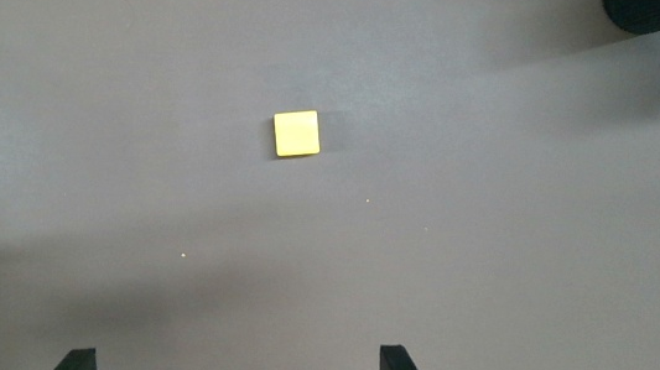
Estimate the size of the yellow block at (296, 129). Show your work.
Actual size ≈ 5.1 cm
Opposite edges: (295, 111), (298, 155)
Apparent size = √((298 - 295)² + (155 - 111)²) = 44 px
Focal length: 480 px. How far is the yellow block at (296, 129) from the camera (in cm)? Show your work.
Distance from the camera = focal length × actual size / apparent size = 480 × 5.1 / 44 = 55.6 cm
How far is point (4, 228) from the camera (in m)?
0.62
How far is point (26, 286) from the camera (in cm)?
63.1
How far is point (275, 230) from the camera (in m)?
0.61
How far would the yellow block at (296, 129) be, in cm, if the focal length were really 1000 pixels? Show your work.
Distance from the camera = focal length × actual size / apparent size = 1000 × 5.1 / 44 = 115.9 cm
